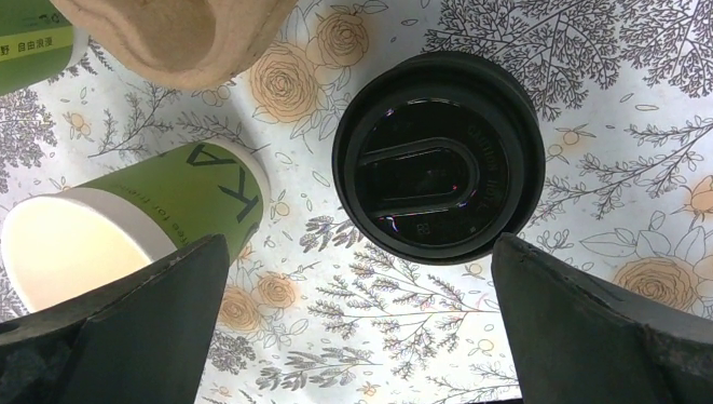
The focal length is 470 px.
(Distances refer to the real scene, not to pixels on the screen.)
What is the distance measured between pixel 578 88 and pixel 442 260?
0.099 meters

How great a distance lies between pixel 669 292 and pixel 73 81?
363 mm

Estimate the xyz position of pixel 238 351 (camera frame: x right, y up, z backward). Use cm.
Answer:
(-8.9, -11.3, -35.7)

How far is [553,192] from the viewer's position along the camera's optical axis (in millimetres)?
232

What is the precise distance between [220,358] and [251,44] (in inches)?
10.66

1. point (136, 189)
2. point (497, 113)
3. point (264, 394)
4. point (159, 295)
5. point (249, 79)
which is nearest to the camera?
point (159, 295)

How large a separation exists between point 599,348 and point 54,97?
33.7 cm

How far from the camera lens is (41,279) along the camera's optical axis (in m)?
0.208

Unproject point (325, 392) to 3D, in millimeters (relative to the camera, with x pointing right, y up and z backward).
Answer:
(-23, -140, -348)

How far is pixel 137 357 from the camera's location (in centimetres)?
9.3

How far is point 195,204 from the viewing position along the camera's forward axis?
21.2 cm

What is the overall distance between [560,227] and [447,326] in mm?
94

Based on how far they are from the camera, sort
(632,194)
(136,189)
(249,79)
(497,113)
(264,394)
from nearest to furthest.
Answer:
1. (497,113)
2. (136,189)
3. (632,194)
4. (249,79)
5. (264,394)

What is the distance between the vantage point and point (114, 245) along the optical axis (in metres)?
0.179

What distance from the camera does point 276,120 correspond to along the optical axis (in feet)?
0.853

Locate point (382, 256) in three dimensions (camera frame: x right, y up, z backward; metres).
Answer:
(0.015, -0.032, -0.279)

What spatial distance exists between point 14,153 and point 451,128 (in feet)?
1.063

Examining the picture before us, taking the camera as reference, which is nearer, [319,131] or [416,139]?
[416,139]

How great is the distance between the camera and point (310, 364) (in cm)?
33.9

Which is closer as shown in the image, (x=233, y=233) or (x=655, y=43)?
(x=655, y=43)

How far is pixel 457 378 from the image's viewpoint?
0.304 meters

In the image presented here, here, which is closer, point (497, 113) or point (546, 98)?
point (497, 113)

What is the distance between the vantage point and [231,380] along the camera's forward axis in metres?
0.374
